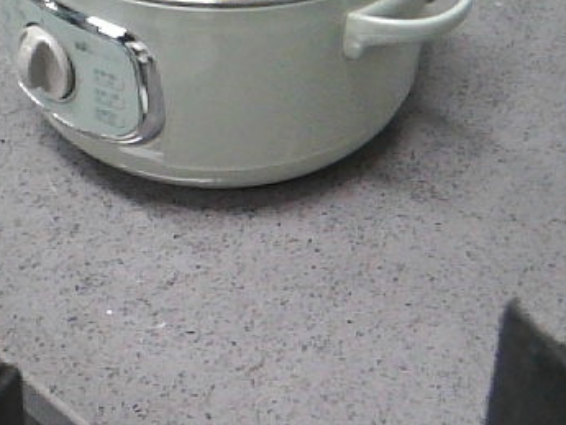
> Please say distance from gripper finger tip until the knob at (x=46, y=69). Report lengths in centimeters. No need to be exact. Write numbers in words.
thirty-two centimetres
